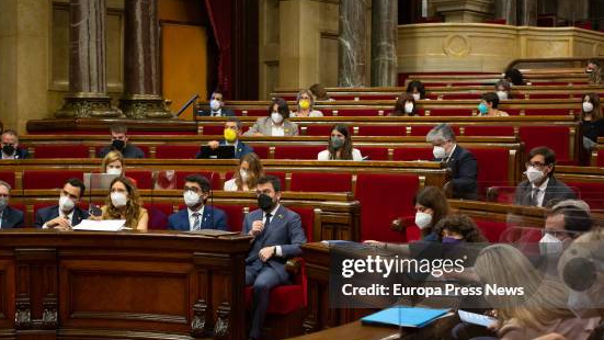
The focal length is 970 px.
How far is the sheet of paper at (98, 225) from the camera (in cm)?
545.3
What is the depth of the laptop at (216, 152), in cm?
796.9
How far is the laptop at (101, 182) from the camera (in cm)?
630.5
